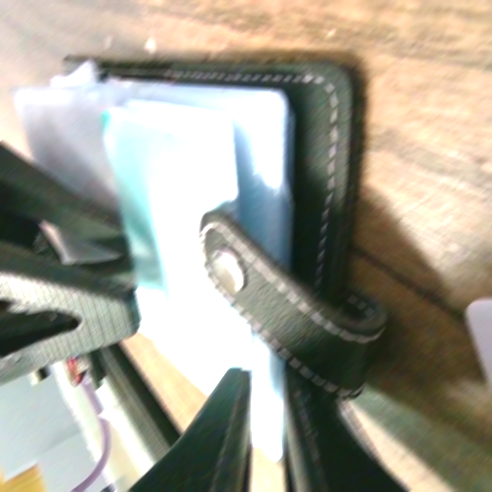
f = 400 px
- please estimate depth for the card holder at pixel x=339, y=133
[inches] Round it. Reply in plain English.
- The image puts the card holder at pixel x=339, y=133 at a depth of 3 inches.
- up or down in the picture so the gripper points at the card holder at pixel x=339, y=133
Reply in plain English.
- In the camera picture, the jaws need to travel toward the card holder at pixel x=339, y=133 by going up.
